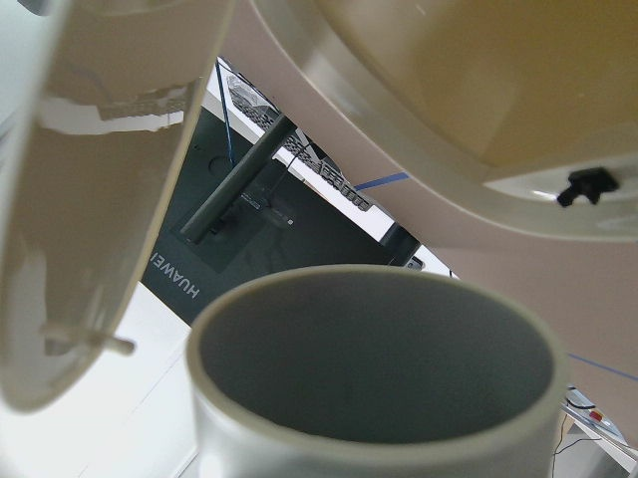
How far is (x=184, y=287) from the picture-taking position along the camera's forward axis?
77.5 centimetres

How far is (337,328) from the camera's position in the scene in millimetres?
143

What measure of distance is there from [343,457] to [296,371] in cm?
7.1

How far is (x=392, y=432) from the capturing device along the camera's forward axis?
0.475 ft

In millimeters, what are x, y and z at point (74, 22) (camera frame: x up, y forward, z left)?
(51, 109, 58)

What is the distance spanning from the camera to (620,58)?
0.164 m

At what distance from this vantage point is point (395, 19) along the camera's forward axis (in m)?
0.167

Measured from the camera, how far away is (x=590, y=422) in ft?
4.416

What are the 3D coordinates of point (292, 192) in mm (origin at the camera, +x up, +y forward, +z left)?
(80, 820, 49)

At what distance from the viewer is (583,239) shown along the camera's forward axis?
12.6 cm

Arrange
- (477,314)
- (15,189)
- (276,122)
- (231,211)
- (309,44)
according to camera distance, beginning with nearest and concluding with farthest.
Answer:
(15,189) → (477,314) → (309,44) → (276,122) → (231,211)

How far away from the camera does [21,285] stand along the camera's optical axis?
4.64 inches

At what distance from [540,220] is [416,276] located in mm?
41

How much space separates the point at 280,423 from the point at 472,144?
0.115m

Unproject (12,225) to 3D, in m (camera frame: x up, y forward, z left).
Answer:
(0.003, 0.110, 0.073)

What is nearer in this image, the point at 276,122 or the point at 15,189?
the point at 15,189

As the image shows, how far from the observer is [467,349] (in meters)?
0.134

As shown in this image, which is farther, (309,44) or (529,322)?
(309,44)

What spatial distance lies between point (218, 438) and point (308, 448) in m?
0.022

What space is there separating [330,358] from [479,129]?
0.098m

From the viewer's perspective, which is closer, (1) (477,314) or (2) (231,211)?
(1) (477,314)

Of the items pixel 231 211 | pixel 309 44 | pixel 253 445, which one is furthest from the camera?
pixel 231 211

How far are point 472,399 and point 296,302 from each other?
0.058 m
